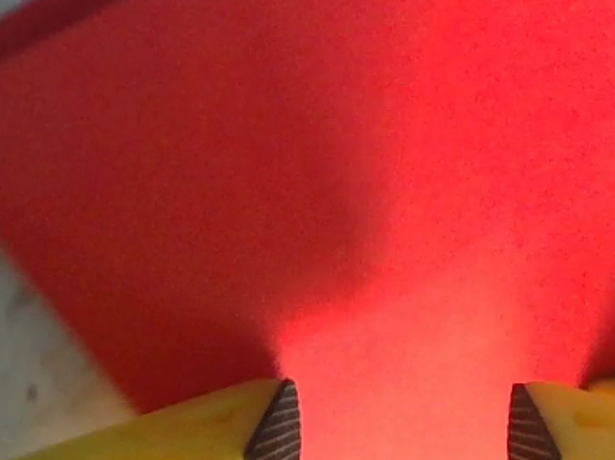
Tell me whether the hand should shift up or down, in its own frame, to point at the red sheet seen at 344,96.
To aim directly at the red sheet seen at 344,96, the end effector must shift, in its own frame, up.
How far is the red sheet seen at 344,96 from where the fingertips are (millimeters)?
From the fingertips, the distance to the red sheet seen at 344,96 comes to 44 mm.
